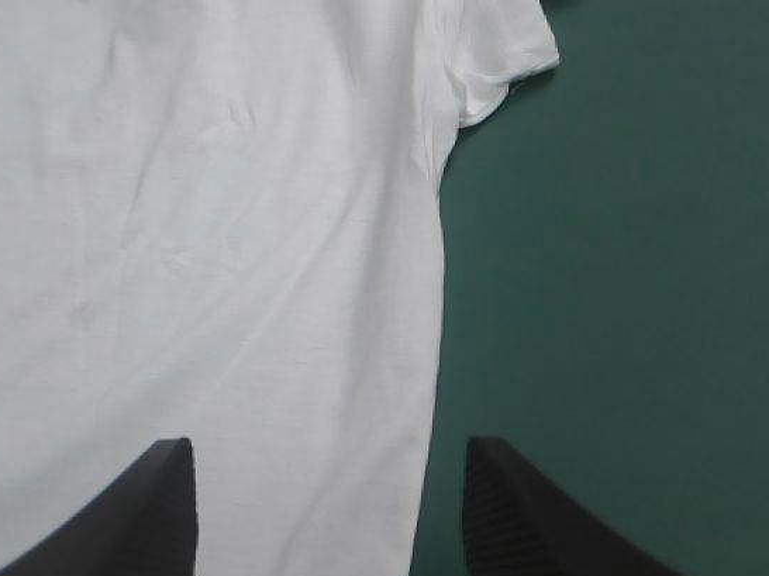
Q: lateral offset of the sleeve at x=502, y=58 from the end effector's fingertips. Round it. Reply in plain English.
The arm's lateral step to align the jaws with the sleeve at x=502, y=58 is 8cm right.
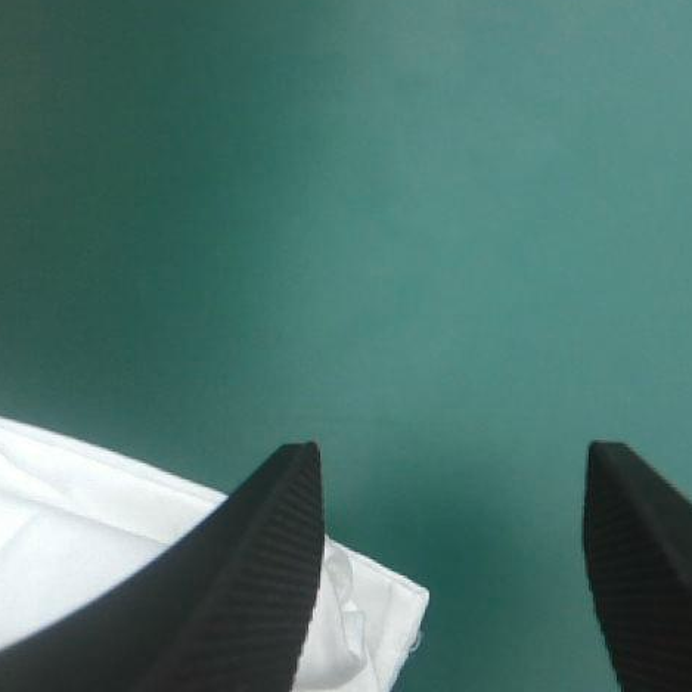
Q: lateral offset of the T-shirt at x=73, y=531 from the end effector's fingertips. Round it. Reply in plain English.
The arm's lateral step to align the jaws with the T-shirt at x=73, y=531 is 11cm left.
